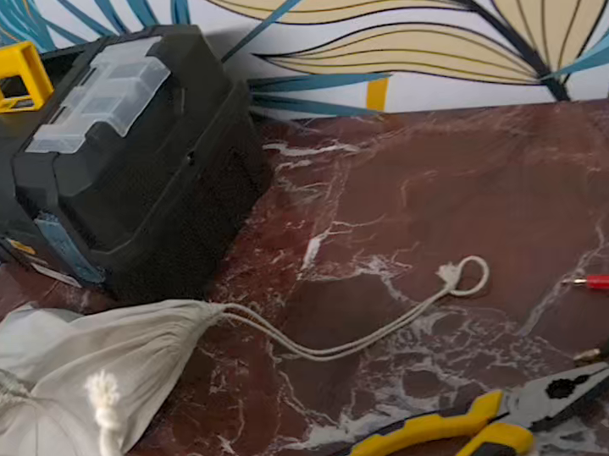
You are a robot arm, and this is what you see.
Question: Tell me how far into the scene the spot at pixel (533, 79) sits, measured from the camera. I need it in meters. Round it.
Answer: around 0.55 meters

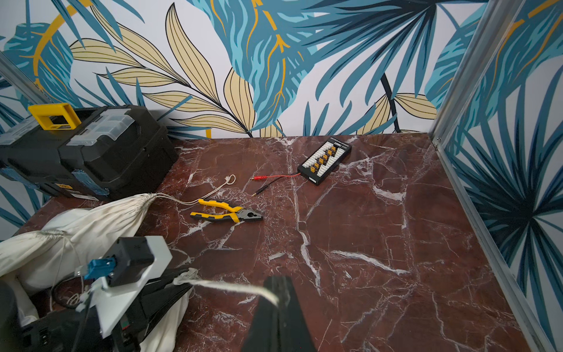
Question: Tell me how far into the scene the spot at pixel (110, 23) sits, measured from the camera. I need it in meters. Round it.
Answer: around 0.47 meters

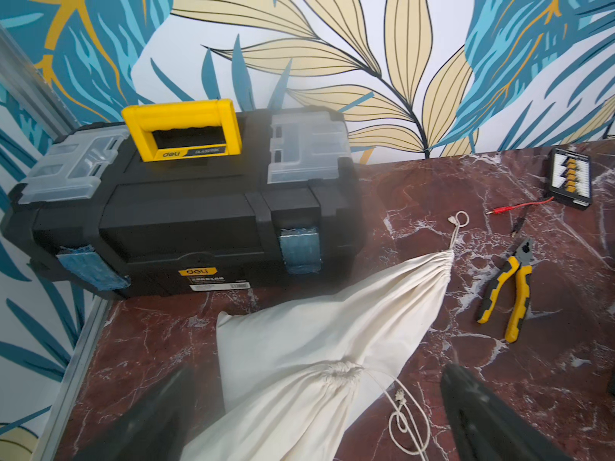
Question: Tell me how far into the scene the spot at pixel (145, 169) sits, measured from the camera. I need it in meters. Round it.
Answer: around 0.31 meters

